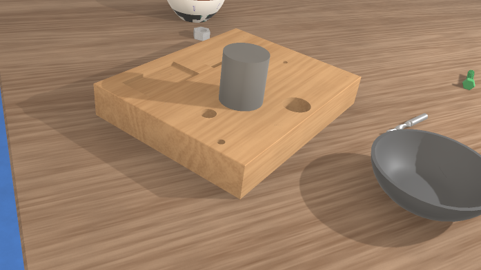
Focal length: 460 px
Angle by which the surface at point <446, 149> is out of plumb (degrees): 22 deg
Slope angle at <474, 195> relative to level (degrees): 47 deg
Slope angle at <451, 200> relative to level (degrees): 0 deg
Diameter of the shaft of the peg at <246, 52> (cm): 3.9 centimetres
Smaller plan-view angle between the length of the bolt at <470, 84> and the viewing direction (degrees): 24 deg
